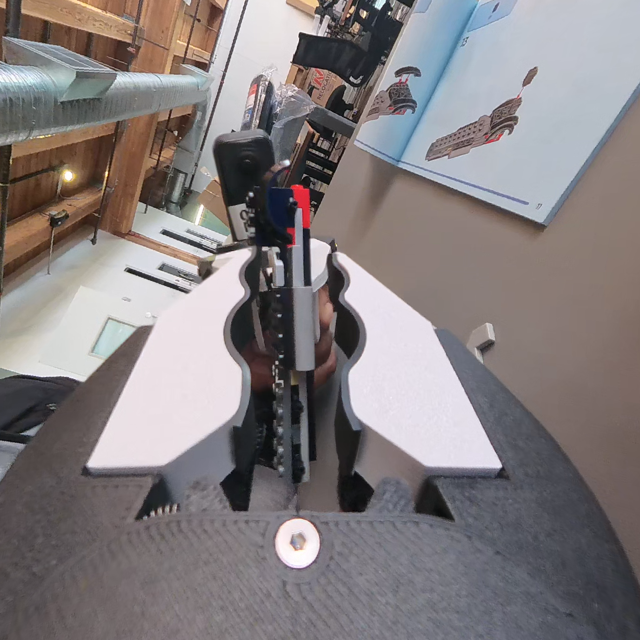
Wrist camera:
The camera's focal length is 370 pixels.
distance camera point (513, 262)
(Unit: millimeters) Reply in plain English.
In this image, the depth of point (513, 262) is roughly 156 mm.
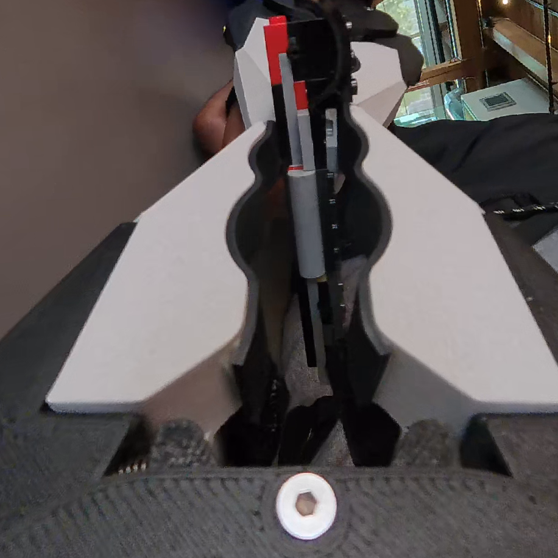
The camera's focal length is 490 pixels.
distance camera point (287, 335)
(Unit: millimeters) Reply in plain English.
In this image, the depth of point (287, 335) is roughly 342 mm.
